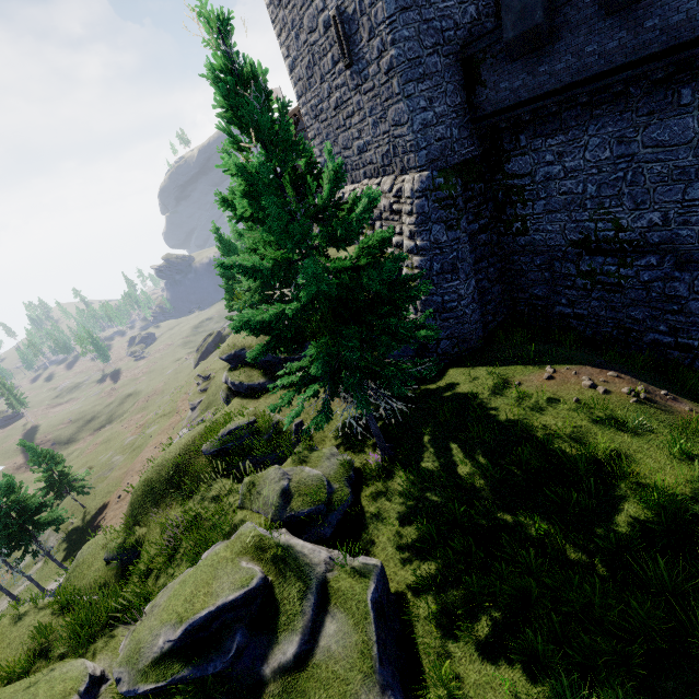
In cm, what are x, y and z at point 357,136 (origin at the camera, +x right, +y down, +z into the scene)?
(37, -1050, 1725)

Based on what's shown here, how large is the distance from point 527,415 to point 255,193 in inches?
404

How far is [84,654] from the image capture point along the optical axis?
363 inches

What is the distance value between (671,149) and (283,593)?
16716 millimetres

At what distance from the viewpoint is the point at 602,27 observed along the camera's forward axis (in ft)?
34.1

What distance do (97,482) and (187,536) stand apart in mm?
48109

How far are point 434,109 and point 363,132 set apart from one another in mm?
3884

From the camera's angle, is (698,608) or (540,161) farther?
(540,161)

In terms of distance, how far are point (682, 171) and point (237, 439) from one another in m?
18.6

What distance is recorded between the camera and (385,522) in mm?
10233

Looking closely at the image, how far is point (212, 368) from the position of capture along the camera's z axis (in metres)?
50.2

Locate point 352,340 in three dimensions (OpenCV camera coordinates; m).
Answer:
(0.07, -0.20, 8.11)

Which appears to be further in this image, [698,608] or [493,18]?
[493,18]

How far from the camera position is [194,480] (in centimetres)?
1503

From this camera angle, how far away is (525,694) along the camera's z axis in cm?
594

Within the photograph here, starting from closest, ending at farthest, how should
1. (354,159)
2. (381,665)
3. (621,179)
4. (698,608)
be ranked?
(698,608) < (381,665) < (621,179) < (354,159)

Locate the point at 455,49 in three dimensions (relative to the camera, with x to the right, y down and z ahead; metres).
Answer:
(4.16, -11.77, 13.76)

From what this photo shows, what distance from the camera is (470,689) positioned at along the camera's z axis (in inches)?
263

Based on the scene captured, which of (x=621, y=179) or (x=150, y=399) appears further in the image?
(x=150, y=399)

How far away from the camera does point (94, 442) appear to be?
6653 cm

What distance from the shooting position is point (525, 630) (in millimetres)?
6999

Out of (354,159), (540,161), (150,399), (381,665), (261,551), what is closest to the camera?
(381,665)

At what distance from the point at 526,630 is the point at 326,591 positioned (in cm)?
419
